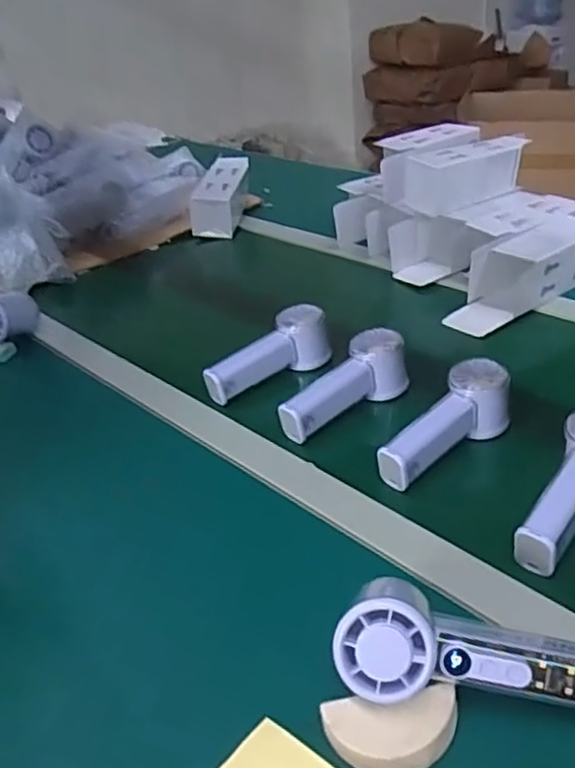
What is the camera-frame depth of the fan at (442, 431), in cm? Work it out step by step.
Edge pixels: (505, 368), (396, 490)
True size across the line of sight ≈ 14.8 cm
Size in pixels = √((505 - 396)² + (490 - 368)²) = 164 px
Focal length ≈ 670 px
Depth = focal length · true size / size in pixels = 670 · 14.8 / 164 = 60.5 cm
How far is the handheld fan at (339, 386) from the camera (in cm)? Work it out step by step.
Edge pixels: (278, 414), (404, 352)
True size across the line of sight ≈ 14.3 cm
Size in pixels = √((404 - 278)² + (414 - 352)²) = 140 px
Depth = focal length · true size / size in pixels = 670 · 14.3 / 140 = 68.4 cm
